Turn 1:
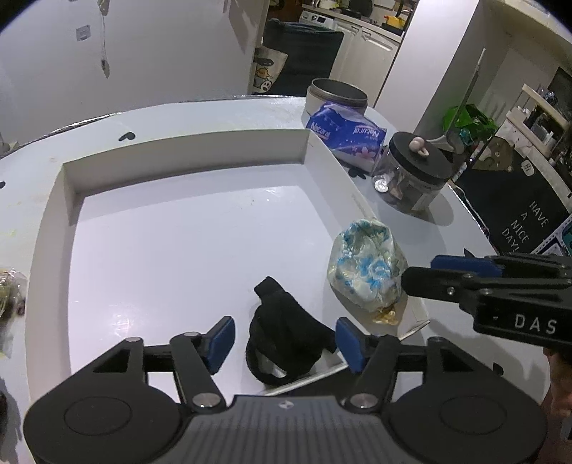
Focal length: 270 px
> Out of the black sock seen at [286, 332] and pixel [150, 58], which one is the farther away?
Pixel [150, 58] lies farther out.
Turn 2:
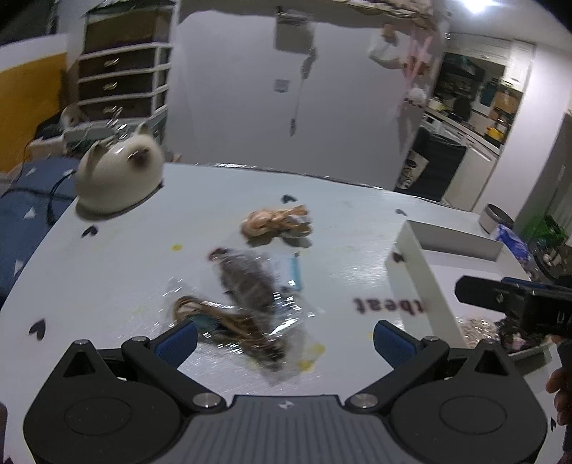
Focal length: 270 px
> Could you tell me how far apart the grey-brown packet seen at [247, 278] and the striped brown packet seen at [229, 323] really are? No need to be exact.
approx 6 centimetres
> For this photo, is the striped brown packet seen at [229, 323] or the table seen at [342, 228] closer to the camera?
The closer one is the striped brown packet.
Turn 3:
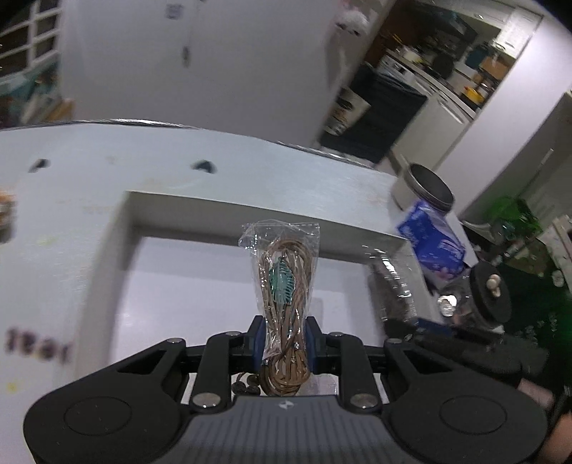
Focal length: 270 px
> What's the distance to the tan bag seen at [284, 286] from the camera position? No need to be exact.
Roughly 15 centimetres.
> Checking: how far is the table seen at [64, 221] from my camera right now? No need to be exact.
I'd estimate 22 centimetres.
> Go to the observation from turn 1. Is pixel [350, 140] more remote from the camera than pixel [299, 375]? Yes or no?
Yes.
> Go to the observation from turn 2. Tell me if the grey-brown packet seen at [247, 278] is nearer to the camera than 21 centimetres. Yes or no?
No.
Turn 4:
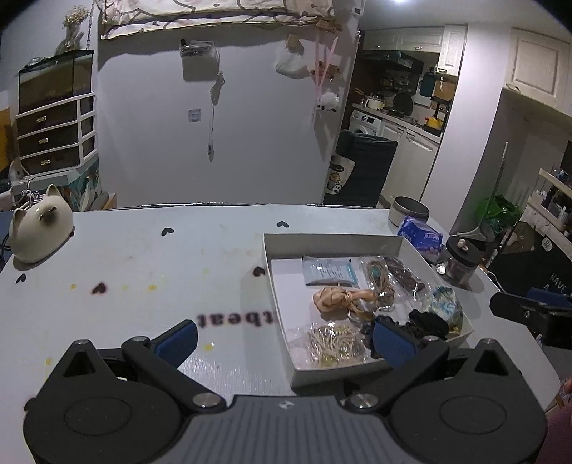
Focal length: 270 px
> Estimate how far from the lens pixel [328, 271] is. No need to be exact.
It's 49 centimetres away.
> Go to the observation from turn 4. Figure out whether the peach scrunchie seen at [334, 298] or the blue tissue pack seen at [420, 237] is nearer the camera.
It's the peach scrunchie.
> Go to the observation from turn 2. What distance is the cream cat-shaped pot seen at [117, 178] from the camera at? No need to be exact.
Looks like 34 centimetres.
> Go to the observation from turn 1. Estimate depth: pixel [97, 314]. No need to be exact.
That's 19 centimetres.
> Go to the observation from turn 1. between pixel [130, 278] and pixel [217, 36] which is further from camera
Pixel [217, 36] is more distant.
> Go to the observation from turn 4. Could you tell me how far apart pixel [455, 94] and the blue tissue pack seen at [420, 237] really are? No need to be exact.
Estimated: 169 centimetres.
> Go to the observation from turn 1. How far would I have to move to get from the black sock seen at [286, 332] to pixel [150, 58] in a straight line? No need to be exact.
Straight line: 105 centimetres.
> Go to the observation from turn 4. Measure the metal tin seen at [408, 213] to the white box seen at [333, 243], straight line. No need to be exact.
Around 27 centimetres, point to point.
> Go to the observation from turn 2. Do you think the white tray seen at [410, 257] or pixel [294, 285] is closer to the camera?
It's pixel [294, 285].
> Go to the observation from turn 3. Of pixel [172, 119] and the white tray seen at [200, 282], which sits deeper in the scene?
Looks like pixel [172, 119].
